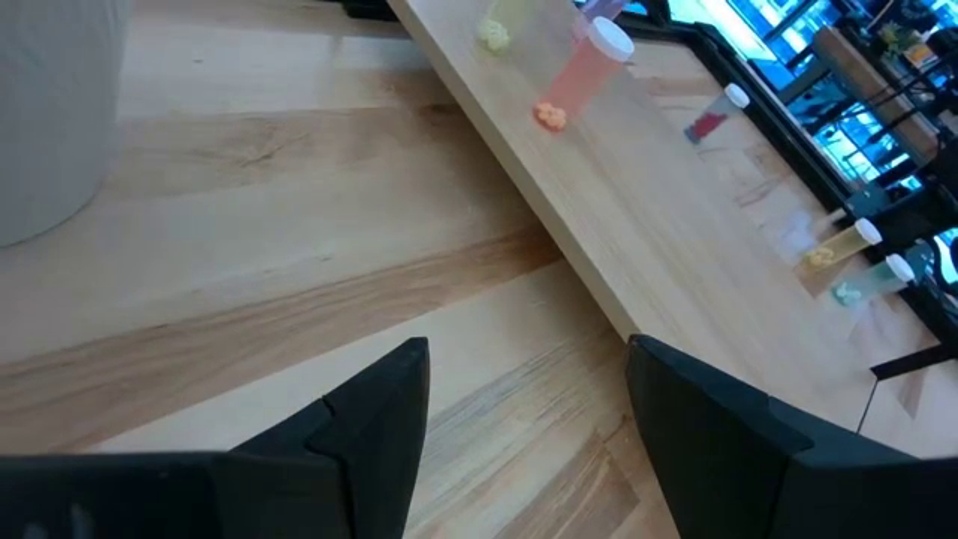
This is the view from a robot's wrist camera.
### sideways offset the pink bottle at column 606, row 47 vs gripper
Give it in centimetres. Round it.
5cm to the right to line up with the pink bottle at column 606, row 47.

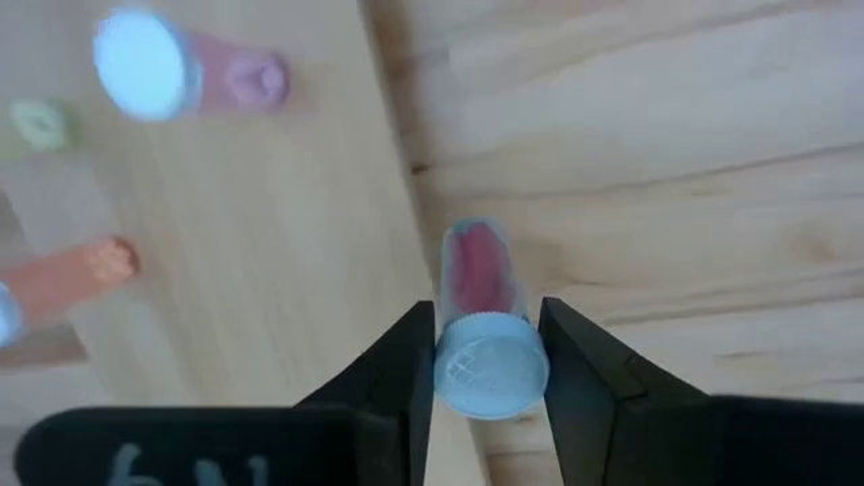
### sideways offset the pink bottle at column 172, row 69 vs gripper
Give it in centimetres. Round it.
8cm to the left to line up with the pink bottle at column 172, row 69.

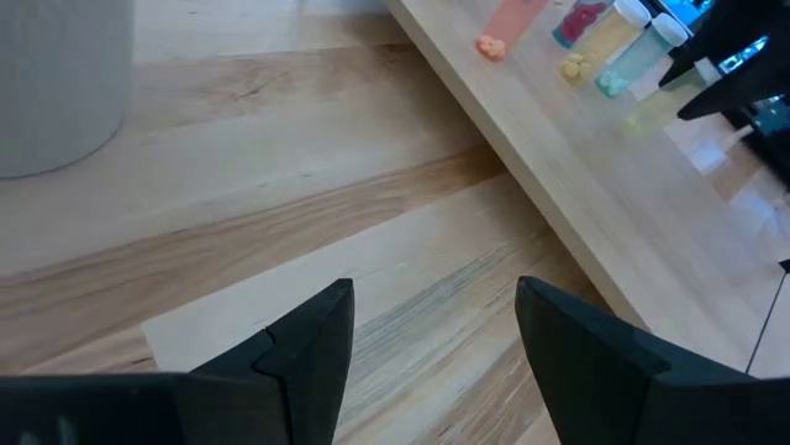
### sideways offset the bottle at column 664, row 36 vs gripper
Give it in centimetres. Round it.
18cm to the right to line up with the bottle at column 664, row 36.

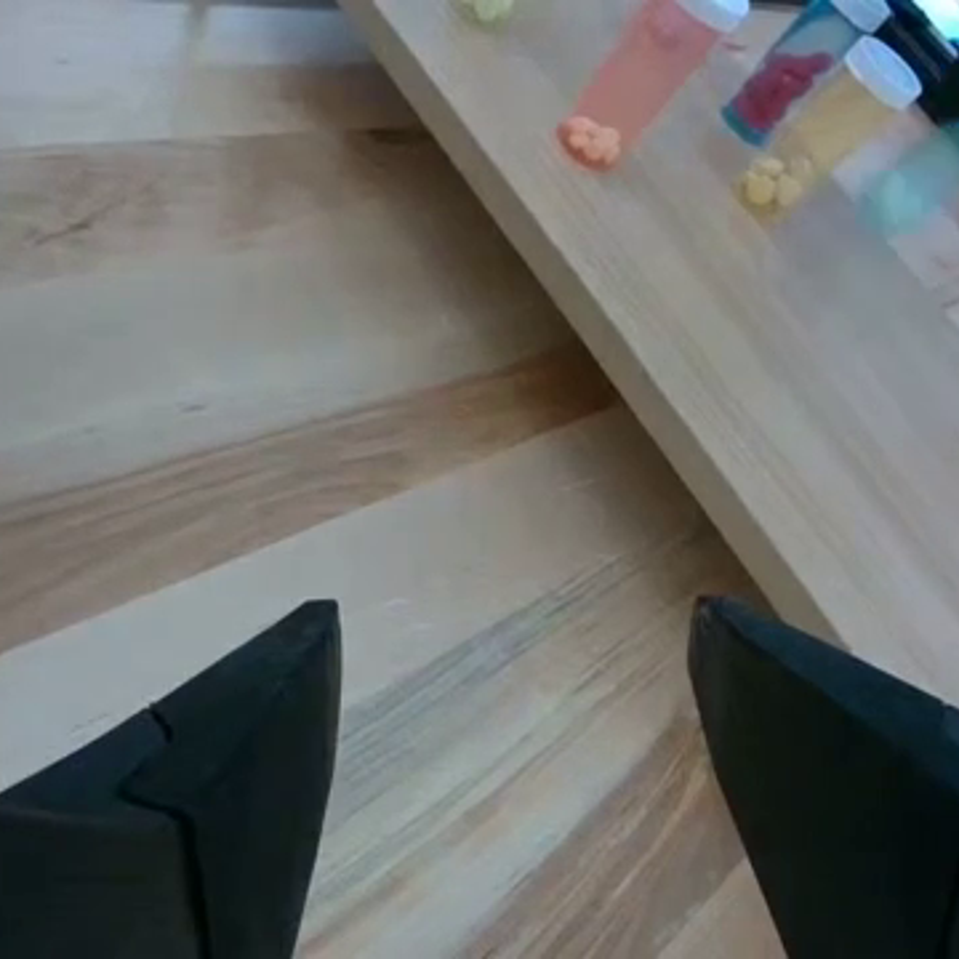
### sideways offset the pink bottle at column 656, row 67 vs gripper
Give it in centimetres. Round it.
6cm to the right to line up with the pink bottle at column 656, row 67.

